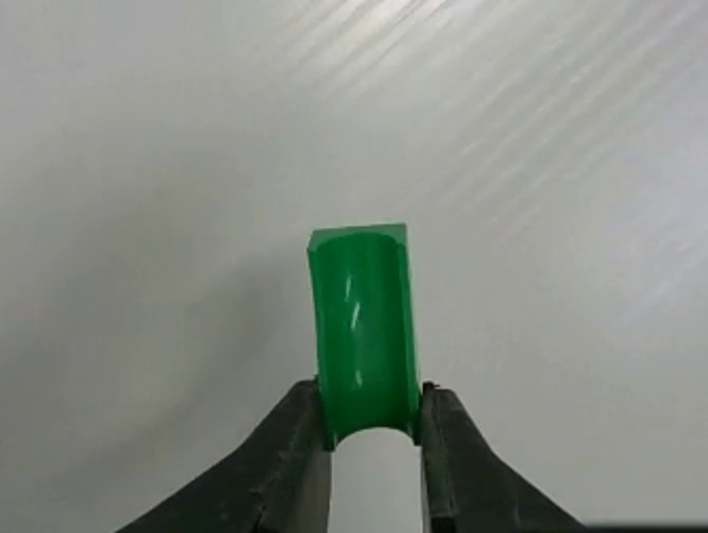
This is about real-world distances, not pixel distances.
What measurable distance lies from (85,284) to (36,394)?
0.029 meters

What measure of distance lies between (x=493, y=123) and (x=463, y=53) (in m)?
0.017

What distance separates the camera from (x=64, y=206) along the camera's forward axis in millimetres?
186

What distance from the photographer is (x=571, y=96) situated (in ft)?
0.628

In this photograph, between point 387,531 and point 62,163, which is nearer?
point 62,163

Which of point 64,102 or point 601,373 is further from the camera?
point 601,373

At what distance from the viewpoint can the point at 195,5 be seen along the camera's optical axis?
0.181 m

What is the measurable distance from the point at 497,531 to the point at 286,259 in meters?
0.121

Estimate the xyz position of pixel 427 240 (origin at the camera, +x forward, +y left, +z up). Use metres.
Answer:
(0.195, -0.018, 0.006)

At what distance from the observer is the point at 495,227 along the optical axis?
196 millimetres

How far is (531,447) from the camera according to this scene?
0.208m

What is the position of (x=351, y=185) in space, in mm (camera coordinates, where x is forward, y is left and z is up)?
(191, 0, 18)

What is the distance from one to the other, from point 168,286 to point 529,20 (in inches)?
4.01

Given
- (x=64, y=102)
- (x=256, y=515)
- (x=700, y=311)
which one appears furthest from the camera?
(x=700, y=311)

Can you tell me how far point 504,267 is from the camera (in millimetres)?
198

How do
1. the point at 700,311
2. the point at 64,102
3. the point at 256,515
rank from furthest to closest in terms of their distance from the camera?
the point at 700,311, the point at 64,102, the point at 256,515

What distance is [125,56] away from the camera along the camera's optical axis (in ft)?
0.595

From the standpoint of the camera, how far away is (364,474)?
206 millimetres

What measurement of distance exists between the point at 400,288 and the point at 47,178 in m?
0.093

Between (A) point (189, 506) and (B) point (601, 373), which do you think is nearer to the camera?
(A) point (189, 506)

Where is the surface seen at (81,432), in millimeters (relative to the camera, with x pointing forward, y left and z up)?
(197, 64, -39)

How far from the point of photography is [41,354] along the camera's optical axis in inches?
7.57

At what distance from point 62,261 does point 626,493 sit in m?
0.152
